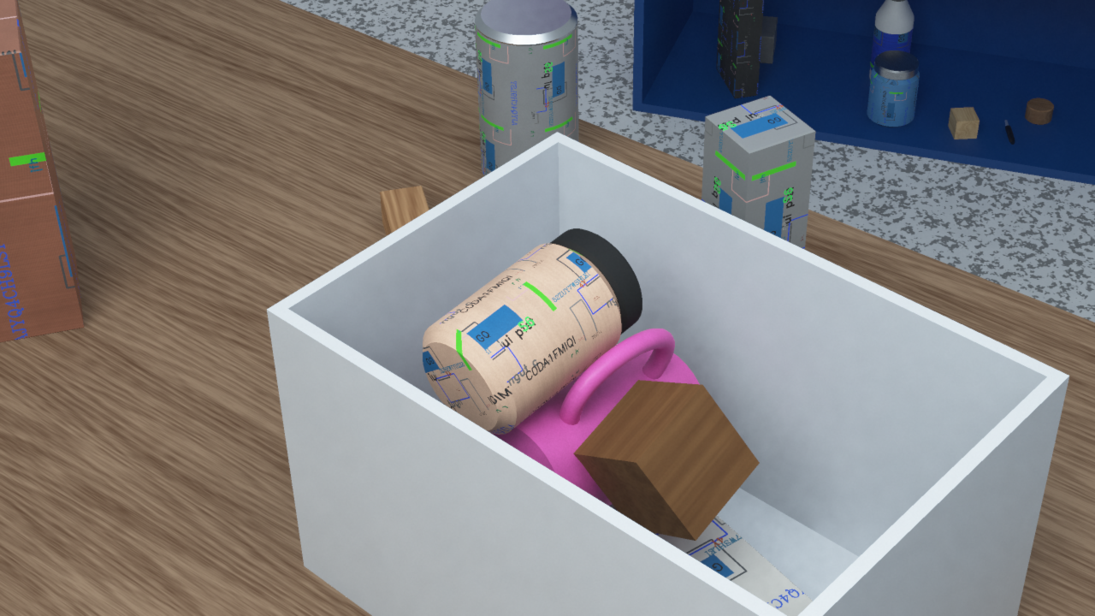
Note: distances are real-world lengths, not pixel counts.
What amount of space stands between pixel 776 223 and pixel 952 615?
0.223 m

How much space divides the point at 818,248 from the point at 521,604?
1.407ft

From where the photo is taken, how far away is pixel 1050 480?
0.962 meters

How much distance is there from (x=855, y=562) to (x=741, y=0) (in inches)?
74.70

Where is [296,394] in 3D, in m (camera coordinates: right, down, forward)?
(-0.119, 0.041, 0.836)

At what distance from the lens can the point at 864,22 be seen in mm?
2725

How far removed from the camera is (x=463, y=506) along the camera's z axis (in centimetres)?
77.8

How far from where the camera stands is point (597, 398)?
2.796 feet

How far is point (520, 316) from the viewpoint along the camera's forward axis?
31.36 inches

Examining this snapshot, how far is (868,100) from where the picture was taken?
2.535 metres

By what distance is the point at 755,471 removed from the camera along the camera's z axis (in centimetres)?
94.1

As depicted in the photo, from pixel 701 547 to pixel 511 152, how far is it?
37.3cm

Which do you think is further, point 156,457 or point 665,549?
point 156,457

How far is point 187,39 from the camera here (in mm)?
1356

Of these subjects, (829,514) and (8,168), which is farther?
(8,168)

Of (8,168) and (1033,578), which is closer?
(1033,578)

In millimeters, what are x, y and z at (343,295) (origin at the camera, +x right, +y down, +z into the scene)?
(-97, -6, 843)
